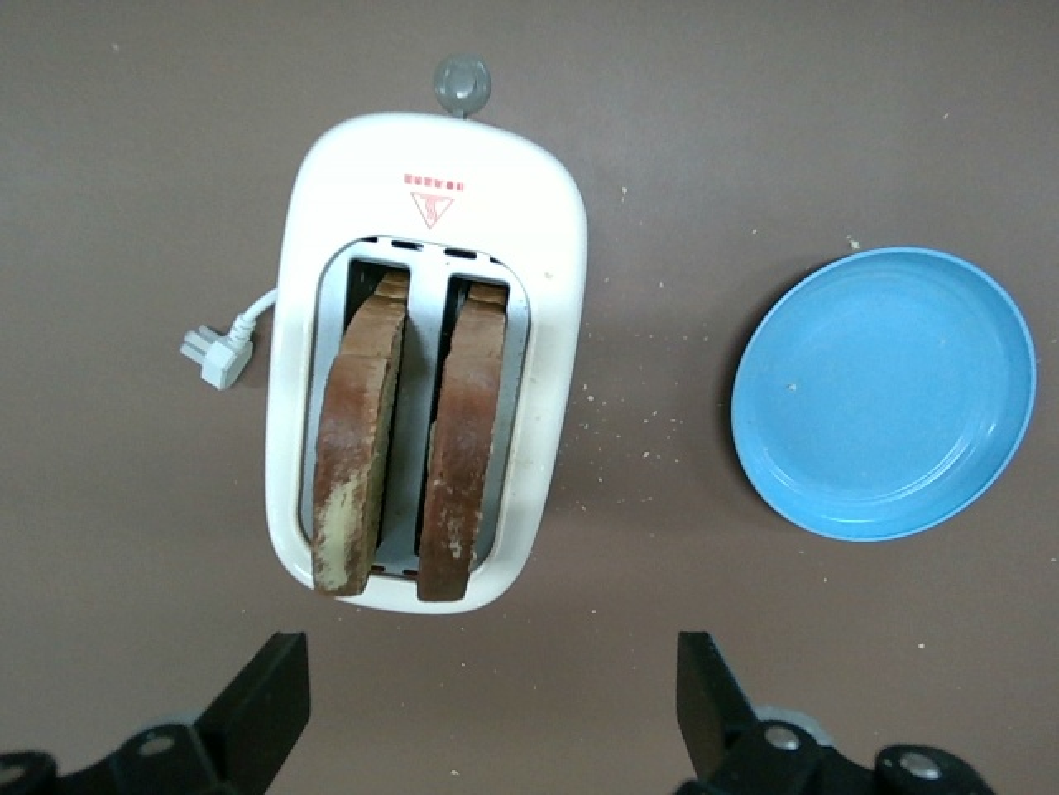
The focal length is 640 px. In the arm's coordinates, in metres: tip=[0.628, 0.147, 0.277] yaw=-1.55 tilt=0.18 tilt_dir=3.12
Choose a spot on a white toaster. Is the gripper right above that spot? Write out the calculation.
White toaster: at (422, 355)
Going straight down, the gripper lands at: (513, 475)
Error right in the picture ≈ -0.037 m
Error up in the picture ≈ 0.053 m
Picture right, in the arm's axes = (cos(yaw), sin(yaw)) = (cos(-1.55), sin(-1.55)) = (0.021, -1.000)
Picture up, in the arm's axes = (-sin(yaw), cos(yaw)) = (1.000, 0.021)
Move = error right × picture right + error up × picture up = -0.037 × (0.021, -1.000) + 0.053 × (1.000, 0.021) = (0.052, 0.038) m
New position = tip + move = (0.628, 0.147) + (0.052, 0.038) = (0.680, 0.185) m
Distance to move = √(0.052² + 0.038²) = 0.064 m
Lined up (within 0.02 m)? 0.064 ≥ 0.02, so no
